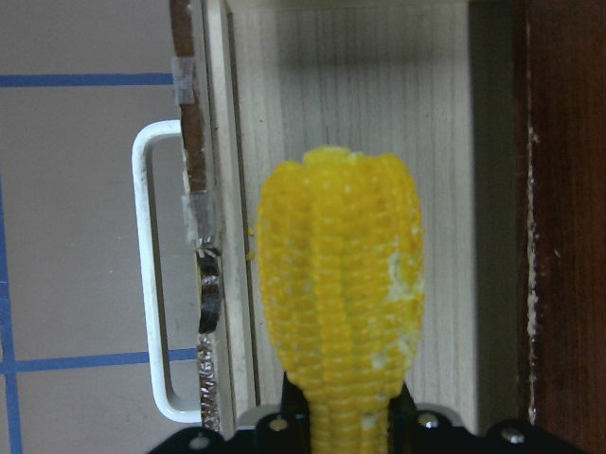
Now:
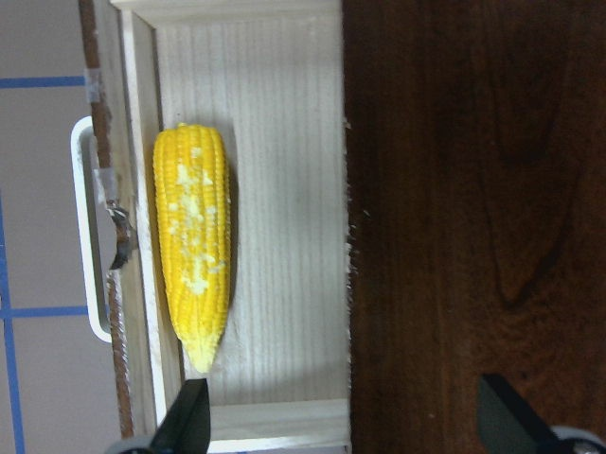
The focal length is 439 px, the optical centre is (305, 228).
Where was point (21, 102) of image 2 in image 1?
[30, 106]
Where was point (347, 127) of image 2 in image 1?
[535, 140]
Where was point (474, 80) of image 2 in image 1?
out of view
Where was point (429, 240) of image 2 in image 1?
out of view
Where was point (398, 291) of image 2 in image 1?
[592, 354]
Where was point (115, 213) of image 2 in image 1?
[204, 254]
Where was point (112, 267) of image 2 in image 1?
[199, 327]
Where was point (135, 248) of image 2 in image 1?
[222, 298]
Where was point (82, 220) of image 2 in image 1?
[144, 261]
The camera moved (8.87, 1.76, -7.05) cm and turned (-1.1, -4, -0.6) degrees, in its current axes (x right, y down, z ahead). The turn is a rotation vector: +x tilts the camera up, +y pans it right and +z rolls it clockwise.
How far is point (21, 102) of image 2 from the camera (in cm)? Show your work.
Match in image 1: (30, 106)
Lens distortion: small
With the camera's turn undone = (30, 106) rotated by (1.1, 4, 0.6) degrees = (71, 99)
Disparity in x = 71 - 21 = 50 px
Pixels from centre = 71 - 305 = -234 px
Depth = (focal length * move right - pixels from centre * move ahead) / disparity = (439 * 8.87 - (-234) * (-7.05)) / 50 = (3893.93 - 1649.7) / 50 = 2244.23 / 50 = 44.9 cm
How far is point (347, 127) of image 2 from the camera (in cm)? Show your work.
Match in image 1: (535, 140)
Lens distortion: small
With the camera's turn undone = (535, 140) rotated by (1.1, 4, 0.6) degrees = (578, 130)
Disparity in x = 578 - 347 = 231 px
Pixels from centre = 578 - 305 = 273 px
Depth = (focal length * move right - pixels from centre * move ahead) / disparity = (439 * 8.87 - 273 * (-7.05)) / 231 = (3893.93 - (-1924.65)) / 231 = 5818.58 / 231 = 25.2 cm
